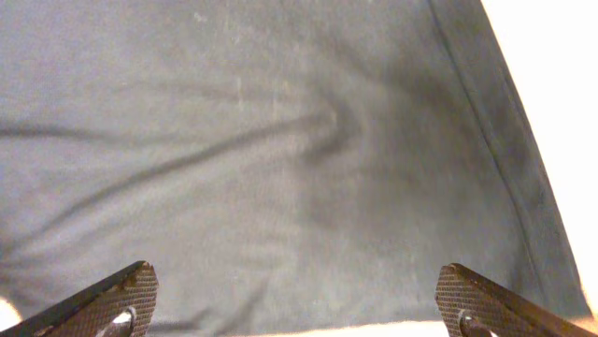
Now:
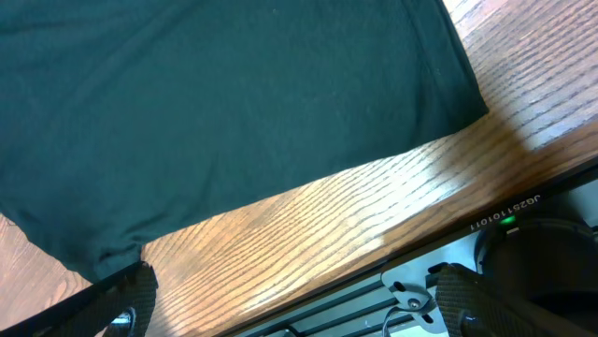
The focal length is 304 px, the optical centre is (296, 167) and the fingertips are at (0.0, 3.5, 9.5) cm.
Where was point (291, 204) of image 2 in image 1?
out of view
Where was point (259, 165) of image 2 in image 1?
[313, 302]
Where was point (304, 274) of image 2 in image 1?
out of view
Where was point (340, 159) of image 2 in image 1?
[407, 312]
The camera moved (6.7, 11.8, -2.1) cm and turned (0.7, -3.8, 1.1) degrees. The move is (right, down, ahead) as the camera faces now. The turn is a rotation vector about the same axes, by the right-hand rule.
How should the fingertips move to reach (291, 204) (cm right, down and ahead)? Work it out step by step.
Match in image 1: out of view, so can't triangulate
Depth ≈ 27.8 cm
Right of the camera = (x - centre x) · depth / focal length = (291 - 296) · 27.8 / 304 = -0.5 cm
Down from the camera = (y - centre y) · depth / focal length = (204 - 167) · 27.8 / 304 = 3.4 cm
From the fingertips = (right, down, depth) - fingertips = (-0.5, 3.4, 27.8) - (0.0, 3.5, 9.5) = (-0.5, -0.1, 18.3) cm
Between the fingers? no
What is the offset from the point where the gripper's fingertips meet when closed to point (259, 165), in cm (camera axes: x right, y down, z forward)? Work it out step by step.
Match in image 1: (313, 302)
Lens distortion: small
Without the rotation = (313, 302) rotated by (-0.7, 3.8, -1.1) degrees = (336, 307)
Disparity in y = 307 - 165 = 142 px
Pixels from centre = 307 - 167 = 140 px
Depth = (focal length · move down - pixels from centre · move ahead) / disparity = (304 · 11.8 - 140 · (-2.1)) / 142 = (3587.2 - (-294)) / 142 = 3881.2 / 142 = 27.3 cm
Right of the camera = (x - centre x) · depth / focal length = (259 - 296) · 27.3 / 304 = -3.3 cm
Down from the camera = (y - centre y) · depth / focal length = (165 - 167) · 27.3 / 304 = -0.2 cm
From the fingertips = (right, down, depth) - fingertips = (-3.3, -0.2, 27.3) - (0.0, 3.5, 9.5) = (-3.3, -3.7, 17.8) cm
Between the fingers? no
